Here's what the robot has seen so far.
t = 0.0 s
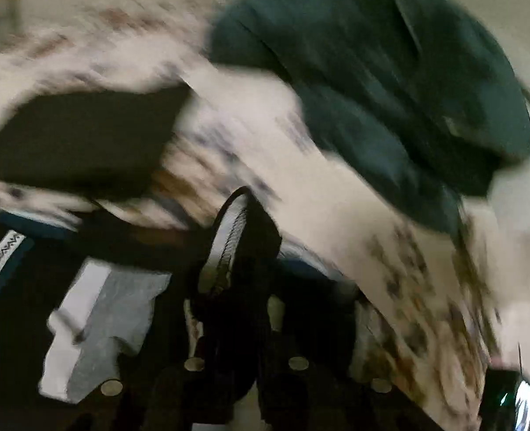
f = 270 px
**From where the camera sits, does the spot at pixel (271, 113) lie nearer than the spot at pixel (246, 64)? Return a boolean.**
True

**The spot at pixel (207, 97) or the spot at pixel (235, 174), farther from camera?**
The spot at pixel (207, 97).

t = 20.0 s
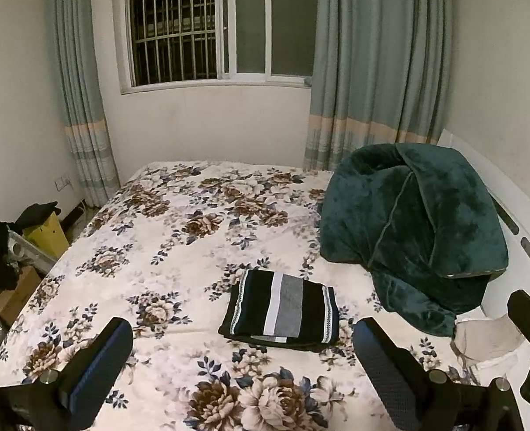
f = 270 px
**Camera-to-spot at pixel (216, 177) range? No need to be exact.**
58 inches.

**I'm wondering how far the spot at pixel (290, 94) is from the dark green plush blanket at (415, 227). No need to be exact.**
43 inches.

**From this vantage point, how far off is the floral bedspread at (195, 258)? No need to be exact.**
38 inches.

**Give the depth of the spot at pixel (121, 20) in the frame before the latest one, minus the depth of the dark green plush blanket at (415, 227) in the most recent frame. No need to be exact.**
-15 inches.

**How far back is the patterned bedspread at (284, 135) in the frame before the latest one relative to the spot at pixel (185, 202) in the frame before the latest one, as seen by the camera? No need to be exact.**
4 inches.

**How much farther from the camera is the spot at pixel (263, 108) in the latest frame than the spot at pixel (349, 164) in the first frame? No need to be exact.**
49 inches.

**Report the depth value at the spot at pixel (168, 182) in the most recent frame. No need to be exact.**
56 inches.

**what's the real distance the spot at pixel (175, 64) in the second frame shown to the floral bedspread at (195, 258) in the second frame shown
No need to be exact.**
59 inches.

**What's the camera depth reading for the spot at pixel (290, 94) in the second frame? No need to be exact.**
61 inches.

